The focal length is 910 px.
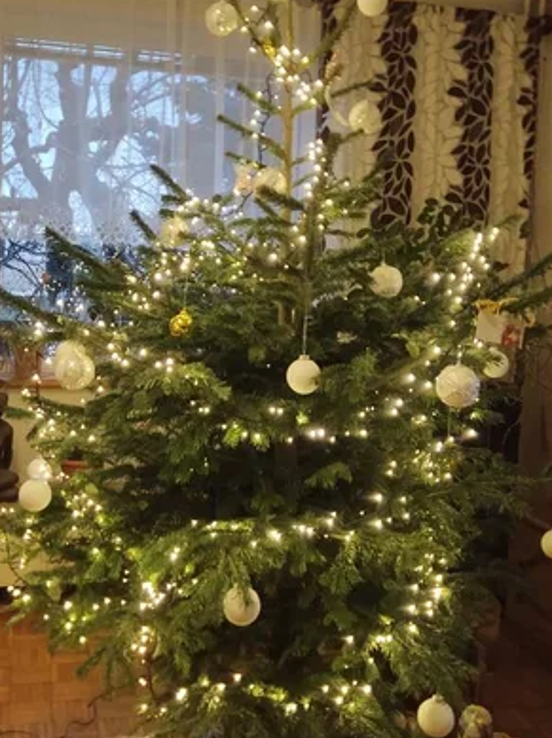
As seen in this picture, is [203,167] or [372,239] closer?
[372,239]

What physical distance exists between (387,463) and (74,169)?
71.7 inches

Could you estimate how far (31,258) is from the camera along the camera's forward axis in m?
3.30

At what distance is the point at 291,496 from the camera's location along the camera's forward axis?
1784 mm

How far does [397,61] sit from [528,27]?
585 millimetres

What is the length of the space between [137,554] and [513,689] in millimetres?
1504

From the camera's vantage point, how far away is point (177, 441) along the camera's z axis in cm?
171

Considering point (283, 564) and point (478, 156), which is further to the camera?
point (478, 156)

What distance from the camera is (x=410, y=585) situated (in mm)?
1824

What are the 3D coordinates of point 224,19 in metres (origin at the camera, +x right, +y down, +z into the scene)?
(-0.10, -0.71, 1.80)

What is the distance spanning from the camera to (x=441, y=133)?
3.51 meters

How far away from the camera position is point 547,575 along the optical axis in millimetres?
2945

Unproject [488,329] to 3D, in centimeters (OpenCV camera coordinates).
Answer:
(46, -9, 197)

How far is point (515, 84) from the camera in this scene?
11.7 feet

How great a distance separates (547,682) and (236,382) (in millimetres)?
1613

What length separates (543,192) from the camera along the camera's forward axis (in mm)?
3788

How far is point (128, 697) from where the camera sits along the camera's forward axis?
262cm

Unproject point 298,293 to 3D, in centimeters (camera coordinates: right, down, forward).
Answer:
(4, -14, 166)

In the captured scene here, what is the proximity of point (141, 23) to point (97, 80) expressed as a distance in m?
0.27

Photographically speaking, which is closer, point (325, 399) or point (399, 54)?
point (325, 399)

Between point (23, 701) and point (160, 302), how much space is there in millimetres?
1376

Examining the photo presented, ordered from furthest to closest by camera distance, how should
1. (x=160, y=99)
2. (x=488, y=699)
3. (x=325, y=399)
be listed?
1. (x=160, y=99)
2. (x=488, y=699)
3. (x=325, y=399)

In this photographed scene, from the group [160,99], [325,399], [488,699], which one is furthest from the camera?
[160,99]
